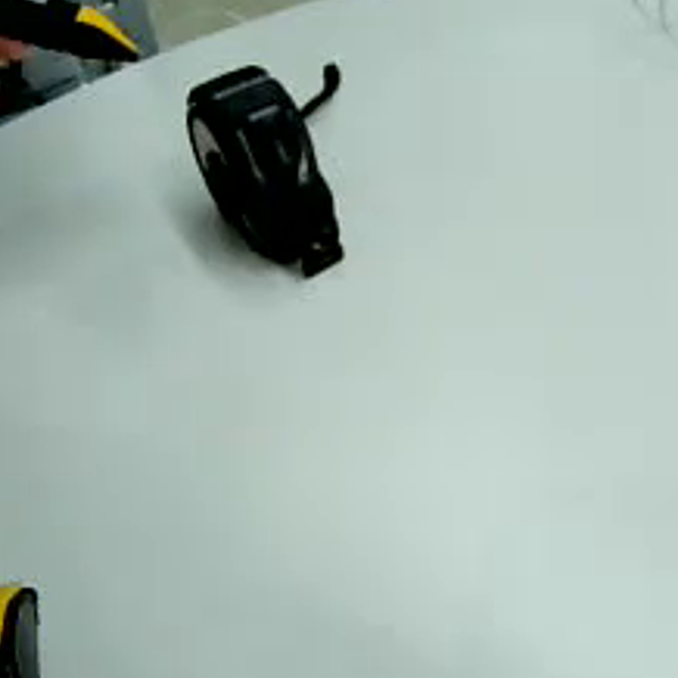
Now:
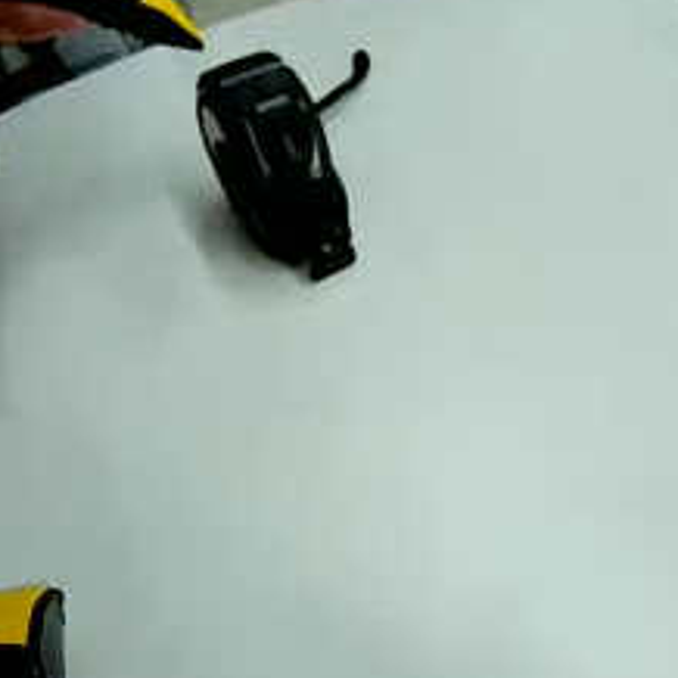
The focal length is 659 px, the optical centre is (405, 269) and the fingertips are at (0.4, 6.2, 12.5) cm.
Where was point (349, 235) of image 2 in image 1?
[337, 234]
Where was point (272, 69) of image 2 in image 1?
[260, 82]
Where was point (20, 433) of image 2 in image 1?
[22, 441]
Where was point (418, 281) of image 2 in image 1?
[402, 281]
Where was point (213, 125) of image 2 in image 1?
[205, 137]
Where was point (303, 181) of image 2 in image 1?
[293, 186]
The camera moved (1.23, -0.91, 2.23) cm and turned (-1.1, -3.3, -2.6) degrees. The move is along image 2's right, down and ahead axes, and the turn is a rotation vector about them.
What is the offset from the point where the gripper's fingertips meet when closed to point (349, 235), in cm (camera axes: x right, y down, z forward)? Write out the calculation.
In image 1: (337, 234)
Lens distortion: small
Corrected for the turn = (337, 234) rotated by (1.1, 3.3, 2.6) degrees = (377, 219)
Parallax in x = 377 − 349 = 28 px
Pixels from centre = 377 − 405 = -28 px
Depth = (focal length × move right − pixels from centre × move ahead) ÷ parallax = (659 × 1.23 − (-28) × 2.23) ÷ 28 = (810.57 − (-62.44)) ÷ 28 = 873.01 ÷ 28 = 31.2 cm
Right of the camera = (x − centre x) × depth ÷ focal length = (349 − 405) × 31.2 ÷ 659 = -2.7 cm
Down from the camera = (y − centre y) × depth ÷ focal length = (235 − 269) × 31.2 ÷ 659 = -1.6 cm
From the fingertips = (right, down, depth) − fingertips = (-2.7, -1.6, 31.2) − (0.4, 6.2, 12.5) = (-3.1, -7.8, 18.7) cm
Would the fingertips close on that exact spot? no
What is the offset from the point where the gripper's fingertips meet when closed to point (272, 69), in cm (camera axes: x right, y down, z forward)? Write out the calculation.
In image 1: (260, 82)
Lens distortion: small
Corrected for the turn = (260, 82) rotated by (1.1, 3.3, 2.6) degrees = (307, 65)
Parallax in x = 307 − 272 = 35 px
Pixels from centre = 307 − 405 = -98 px
Depth = (focal length × move right − pixels from centre × move ahead) ÷ parallax = (659 × 1.23 − (-98) × 2.23) ÷ 35 = (810.57 − (-218.54)) ÷ 35 = 1029.11 ÷ 35 = 29.4 cm
Right of the camera ≈ -6.2 cm
Down from the camera ≈ -9.4 cm
From the fingertips = (right, down, depth) − fingertips = (-6.2, -9.4, 29.4) − (0.4, 6.2, 12.5) = (-6.6, -15.6, 16.9) cm
Would the fingertips close on that exact spot? no
